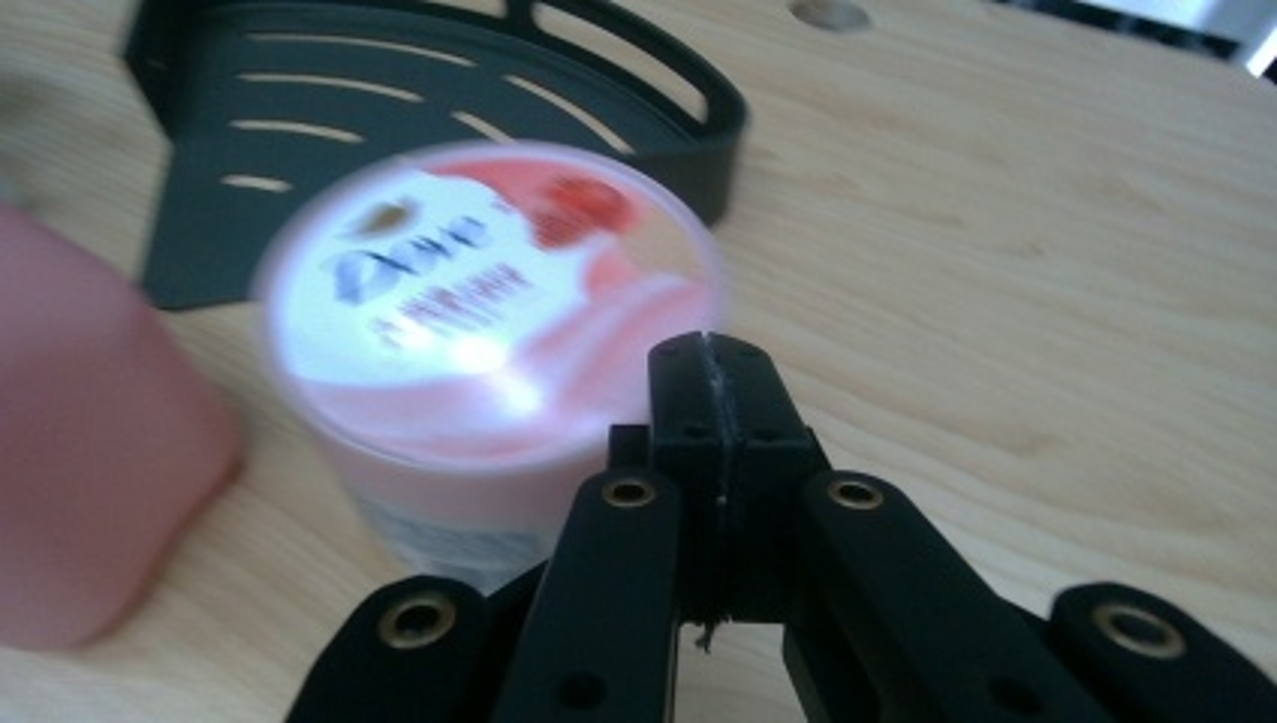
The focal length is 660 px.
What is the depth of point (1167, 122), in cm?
34.6
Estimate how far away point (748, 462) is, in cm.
7.9
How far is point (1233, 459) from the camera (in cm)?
21.1
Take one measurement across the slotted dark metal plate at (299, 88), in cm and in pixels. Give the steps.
Real size ≈ 23.7 cm
Opposite edges: (173, 154), (744, 115)
Size in pixels = √((744 − 173)² + (154 − 115)²) = 572 px
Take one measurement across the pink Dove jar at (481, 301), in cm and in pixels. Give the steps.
Real size ≈ 9.1 cm
Opposite edges: (347, 483), (590, 154)
Size in pixels = √((590 − 347)² + (483 − 154)²) = 409 px
